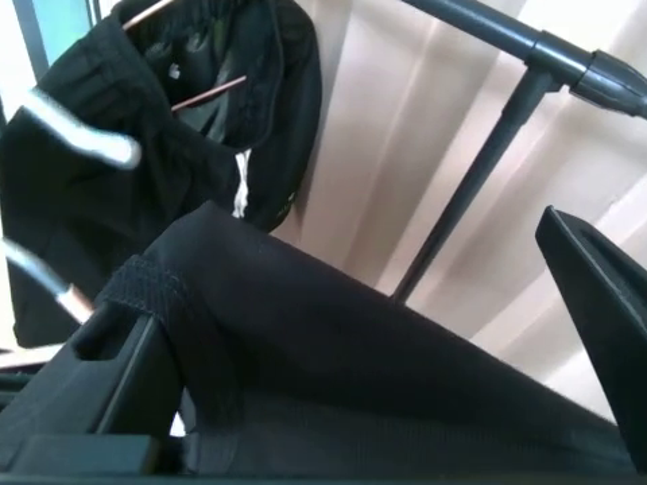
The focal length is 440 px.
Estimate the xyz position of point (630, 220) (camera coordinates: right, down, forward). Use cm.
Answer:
(42.0, -3.0, 56.6)

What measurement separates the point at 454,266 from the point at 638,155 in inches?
13.24

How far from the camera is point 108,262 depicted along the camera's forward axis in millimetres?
556

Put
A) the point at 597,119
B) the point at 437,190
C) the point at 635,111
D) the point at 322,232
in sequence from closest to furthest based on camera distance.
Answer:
the point at 635,111 → the point at 597,119 → the point at 437,190 → the point at 322,232

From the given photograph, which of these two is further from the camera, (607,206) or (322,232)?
(322,232)

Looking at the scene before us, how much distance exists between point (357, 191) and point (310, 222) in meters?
0.152

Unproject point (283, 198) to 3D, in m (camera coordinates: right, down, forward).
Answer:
(-0.069, -0.079, 0.788)

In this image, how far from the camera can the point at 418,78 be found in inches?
21.86

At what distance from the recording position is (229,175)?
663mm

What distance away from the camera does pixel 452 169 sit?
64.8cm

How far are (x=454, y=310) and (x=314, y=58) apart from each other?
538 millimetres

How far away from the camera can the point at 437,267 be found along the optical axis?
79.8 cm

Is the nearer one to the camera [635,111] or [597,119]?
[635,111]

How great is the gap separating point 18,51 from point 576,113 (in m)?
1.242

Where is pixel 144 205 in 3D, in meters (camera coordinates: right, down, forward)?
(-0.224, -0.047, 0.561)

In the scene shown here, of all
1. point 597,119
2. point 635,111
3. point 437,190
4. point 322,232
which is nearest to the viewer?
point 635,111

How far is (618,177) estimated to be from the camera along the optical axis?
0.538 metres

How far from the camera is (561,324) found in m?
0.753

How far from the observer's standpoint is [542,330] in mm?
781

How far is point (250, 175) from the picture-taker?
0.756m

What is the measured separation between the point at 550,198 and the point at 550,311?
24.5 cm

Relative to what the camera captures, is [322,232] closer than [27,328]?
No

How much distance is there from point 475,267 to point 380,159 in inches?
10.12
